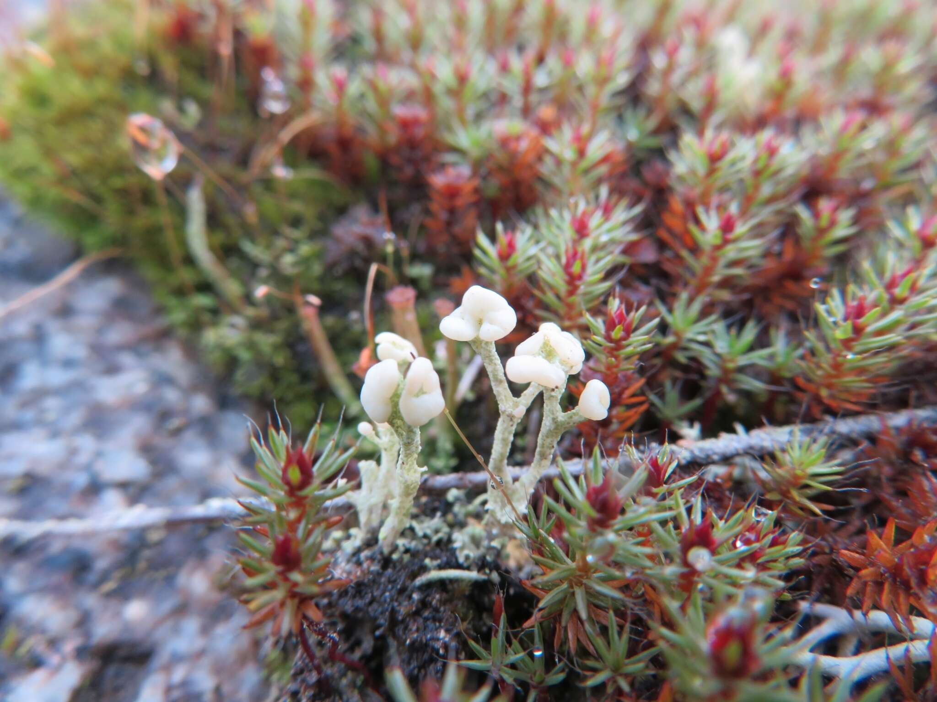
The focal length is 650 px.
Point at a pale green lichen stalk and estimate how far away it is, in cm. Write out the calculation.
Location: (539, 377)
Endpoints: (499, 295), (525, 508)
Apparent span = √((525 - 499)² + (508 - 295)²) = 215 px
Physical span ≈ 1.3 cm
Depth = focal length × physical span / apparent span = 650 × 1.3 / 215 = 3.9 cm
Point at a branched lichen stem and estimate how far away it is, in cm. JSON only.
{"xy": [403, 477], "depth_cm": 3.9}
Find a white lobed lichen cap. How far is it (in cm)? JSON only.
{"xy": [480, 317], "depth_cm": 3.8}
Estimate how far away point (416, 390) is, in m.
0.035
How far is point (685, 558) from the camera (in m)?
0.034
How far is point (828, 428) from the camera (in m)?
0.046
